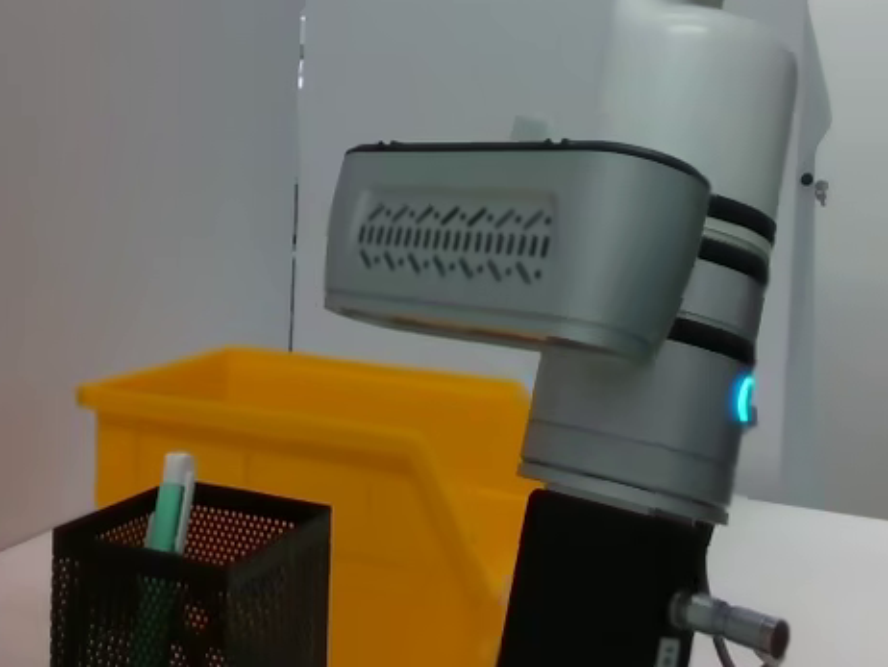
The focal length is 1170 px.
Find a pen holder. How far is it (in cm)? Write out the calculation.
Position in the image: (189, 577)
Endpoints: (54, 575), (327, 575)
Size in pixels = 327 - 54 = 273 px
Physical size ≈ 9.5 cm
Depth = focal length * physical size / size in pixels = 1170 * 9.5 / 273 = 40.7 cm
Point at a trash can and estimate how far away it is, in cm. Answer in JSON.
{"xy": [354, 466], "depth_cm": 51.5}
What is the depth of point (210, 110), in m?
0.87
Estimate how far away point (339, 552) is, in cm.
52.3
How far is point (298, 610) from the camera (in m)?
0.41
